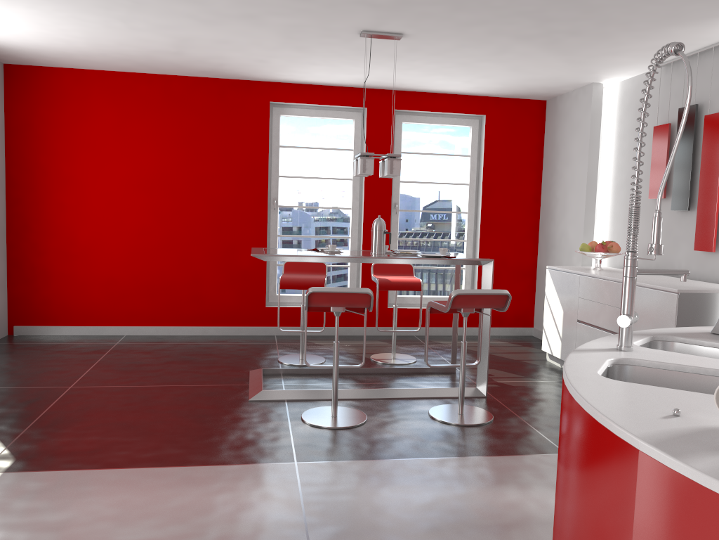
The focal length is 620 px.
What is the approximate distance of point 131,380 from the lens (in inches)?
183

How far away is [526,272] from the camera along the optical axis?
6944 millimetres

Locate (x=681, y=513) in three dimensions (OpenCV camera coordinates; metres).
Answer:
(0.54, 0.41, 1.05)

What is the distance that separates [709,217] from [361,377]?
9.34ft

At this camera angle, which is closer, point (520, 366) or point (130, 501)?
point (130, 501)

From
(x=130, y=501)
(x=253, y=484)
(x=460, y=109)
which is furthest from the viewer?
(x=460, y=109)

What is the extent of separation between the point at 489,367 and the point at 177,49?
378cm

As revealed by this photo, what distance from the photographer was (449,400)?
441 cm

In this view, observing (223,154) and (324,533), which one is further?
(223,154)

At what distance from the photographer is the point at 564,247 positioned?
6.36 m

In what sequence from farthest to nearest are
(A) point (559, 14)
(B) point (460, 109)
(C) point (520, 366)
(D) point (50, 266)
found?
1. (B) point (460, 109)
2. (D) point (50, 266)
3. (C) point (520, 366)
4. (A) point (559, 14)

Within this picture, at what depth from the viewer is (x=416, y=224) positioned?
681 cm

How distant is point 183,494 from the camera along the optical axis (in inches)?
111

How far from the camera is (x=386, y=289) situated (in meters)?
5.36

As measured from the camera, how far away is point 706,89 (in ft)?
15.3

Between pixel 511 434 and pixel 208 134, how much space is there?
13.8 feet

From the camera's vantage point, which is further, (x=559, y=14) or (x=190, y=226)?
(x=190, y=226)

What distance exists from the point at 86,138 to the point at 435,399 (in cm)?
422

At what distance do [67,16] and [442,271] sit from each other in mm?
4303

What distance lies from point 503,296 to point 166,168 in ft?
12.7

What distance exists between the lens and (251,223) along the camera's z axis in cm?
640

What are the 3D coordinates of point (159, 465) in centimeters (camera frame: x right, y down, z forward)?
(-100, 98, 312)

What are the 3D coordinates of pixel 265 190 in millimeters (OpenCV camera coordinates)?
(-970, -811, 6396)
